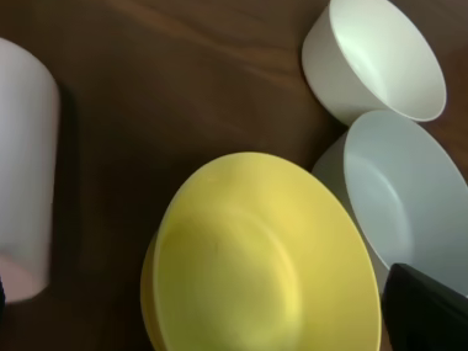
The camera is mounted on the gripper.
the white cup seen at (368, 58) width: 11.0 cm.
the white cup seen at (368, 58)-the yellow bowl closer to camera: The yellow bowl.
